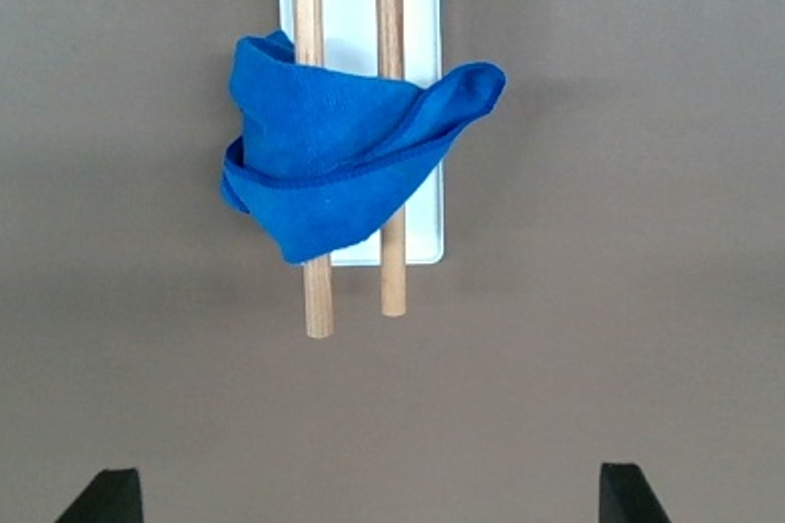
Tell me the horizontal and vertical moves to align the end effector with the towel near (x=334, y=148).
3.6 cm left and 6.2 cm up.
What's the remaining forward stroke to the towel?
About 24.5 cm.
